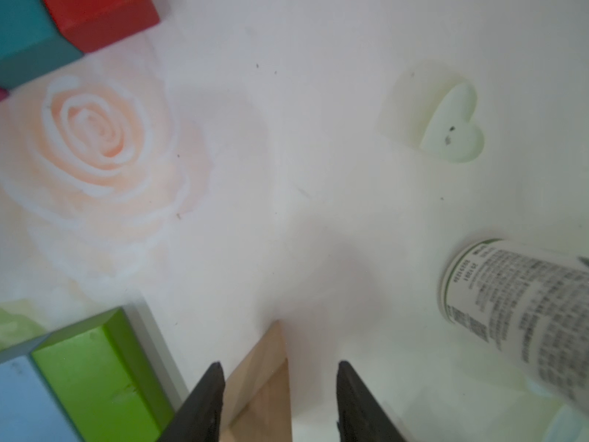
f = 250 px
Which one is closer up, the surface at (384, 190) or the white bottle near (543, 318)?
Pretty sure it's the white bottle near (543, 318).
